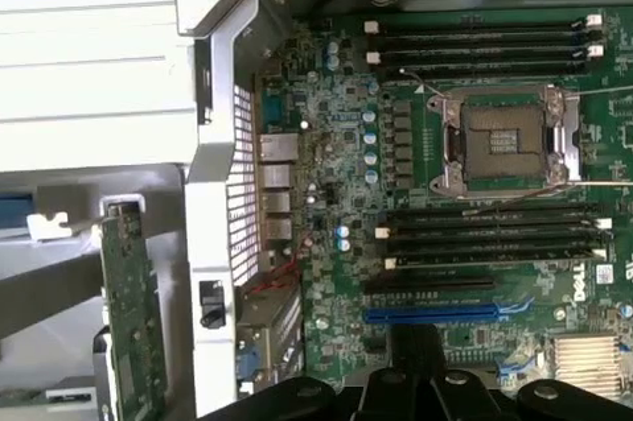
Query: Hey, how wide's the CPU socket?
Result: Edge to edge, the CPU socket spans 3.4 inches.
